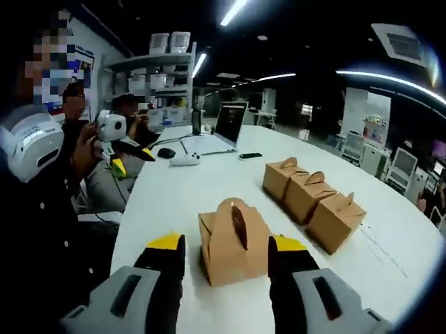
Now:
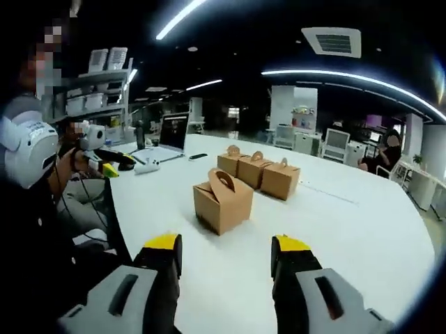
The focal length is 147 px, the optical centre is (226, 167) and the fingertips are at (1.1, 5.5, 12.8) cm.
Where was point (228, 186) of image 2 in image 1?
[239, 234]
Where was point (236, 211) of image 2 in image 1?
[238, 270]
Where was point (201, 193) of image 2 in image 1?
[202, 230]
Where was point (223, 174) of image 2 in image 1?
[239, 213]
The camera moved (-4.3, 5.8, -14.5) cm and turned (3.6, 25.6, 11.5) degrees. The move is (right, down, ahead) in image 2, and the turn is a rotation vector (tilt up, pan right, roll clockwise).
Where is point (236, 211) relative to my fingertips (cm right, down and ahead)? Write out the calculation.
Same point in image 1: (238, 270)
Lens distortion: too large to triangulate
Depth by eye ≈ 30.0 cm
Right of the camera ≈ 2.1 cm
Down from the camera ≈ 9.3 cm
Offset = (right, down, depth) - fingertips = (2.1, 9.3, 30.0) - (1.1, 5.5, 12.8) = (1.0, 3.8, 17.2) cm
Between the fingers? no
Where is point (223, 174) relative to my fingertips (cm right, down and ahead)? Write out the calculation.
Same point in image 1: (239, 213)
Lens distortion: small
Without the rotation = (239, 213) rotated by (-3.6, -25.6, -11.5) degrees = (182, 229)
Disparity in y = 229 - 174 = 55 px
Pixels from centre = 229 - 167 = 62 px
Depth = (focal length × move down - pixels from centre × move ahead) / disparity = (147 × 5.8 - 62 × (-14.5)) / 55 = (852.6 - (-899)) / 55 = 1751.6 / 55 = 31.8 cm
Right of the camera = (x - centre x) × depth / focal length = (223 - 226) × 31.8 / 147 = -0.6 cm
Down from the camera = (y - centre y) × depth / focal length = (174 - 167) × 31.8 / 147 = 1.5 cm
Offset = (right, down, depth) - fingertips = (-0.6, 1.5, 31.8) - (1.1, 5.5, 12.8) = (-1.7, -4.0, 19.0) cm
Between the fingers? no
